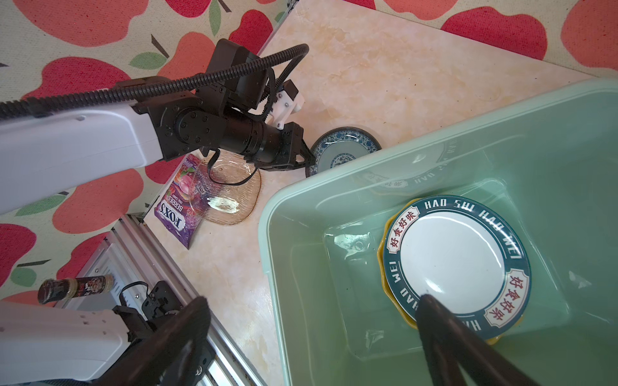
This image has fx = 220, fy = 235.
> Pushing the mint-green plastic bin near (529, 158) from its right side in the image, would it travel toward the middle or the edge of the photo?
the middle
> Is a small rightward camera yaw a good way to centre the mint-green plastic bin near (529, 158)?
yes
